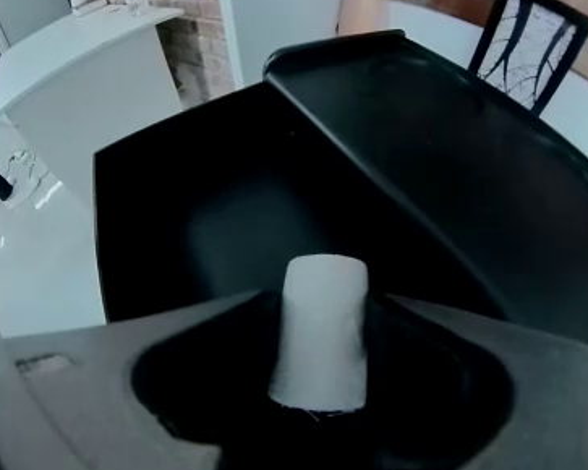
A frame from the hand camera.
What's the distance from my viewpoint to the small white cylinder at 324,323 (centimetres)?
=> 10.0
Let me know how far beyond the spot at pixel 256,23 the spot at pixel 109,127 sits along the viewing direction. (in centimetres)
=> 41.5
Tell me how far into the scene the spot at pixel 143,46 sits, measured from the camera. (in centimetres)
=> 49.4
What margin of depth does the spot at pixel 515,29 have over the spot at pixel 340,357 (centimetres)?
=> 5.7
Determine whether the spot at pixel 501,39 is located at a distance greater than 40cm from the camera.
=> nope
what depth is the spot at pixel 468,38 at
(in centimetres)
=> 21.8
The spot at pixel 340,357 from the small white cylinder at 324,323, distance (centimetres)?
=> 1.5
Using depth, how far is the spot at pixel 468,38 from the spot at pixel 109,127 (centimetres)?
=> 85.9
